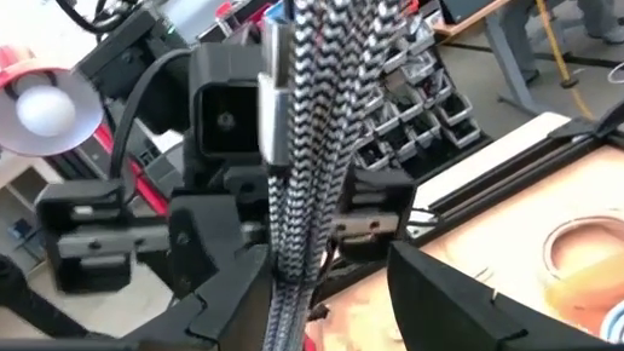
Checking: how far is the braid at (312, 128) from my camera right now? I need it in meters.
0.08 m

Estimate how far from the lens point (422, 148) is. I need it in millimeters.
2408 mm

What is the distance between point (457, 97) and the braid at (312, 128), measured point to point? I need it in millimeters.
2453 mm

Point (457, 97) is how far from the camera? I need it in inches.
92 in

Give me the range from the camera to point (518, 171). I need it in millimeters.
695 mm

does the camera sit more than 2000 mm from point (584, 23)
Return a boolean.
True

